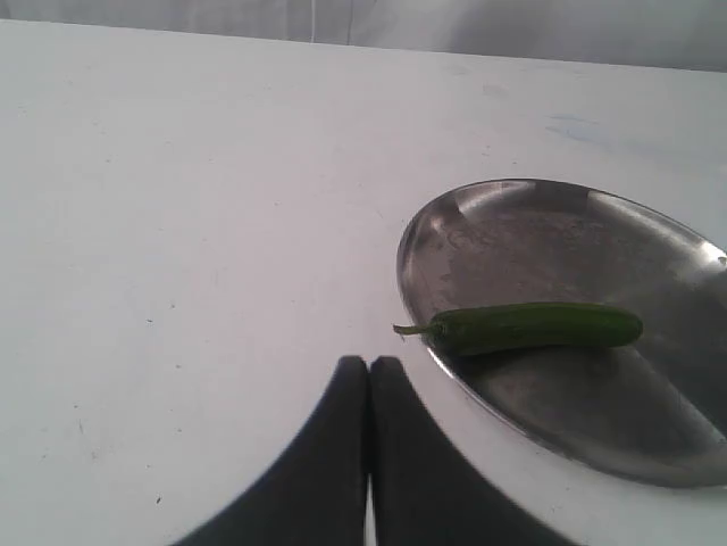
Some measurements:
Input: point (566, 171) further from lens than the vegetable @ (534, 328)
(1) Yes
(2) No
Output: (1) Yes
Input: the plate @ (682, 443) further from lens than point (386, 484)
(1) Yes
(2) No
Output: (1) Yes
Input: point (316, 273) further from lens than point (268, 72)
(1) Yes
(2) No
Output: (2) No
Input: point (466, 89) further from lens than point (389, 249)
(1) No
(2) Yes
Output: (2) Yes
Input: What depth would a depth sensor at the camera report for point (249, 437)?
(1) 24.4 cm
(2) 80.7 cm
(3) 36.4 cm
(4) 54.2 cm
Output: (1) 24.4 cm
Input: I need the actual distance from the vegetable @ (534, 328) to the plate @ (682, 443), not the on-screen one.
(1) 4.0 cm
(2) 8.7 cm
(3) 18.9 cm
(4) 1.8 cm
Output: (2) 8.7 cm
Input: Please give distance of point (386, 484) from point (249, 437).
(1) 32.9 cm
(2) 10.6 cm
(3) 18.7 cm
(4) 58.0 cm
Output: (3) 18.7 cm
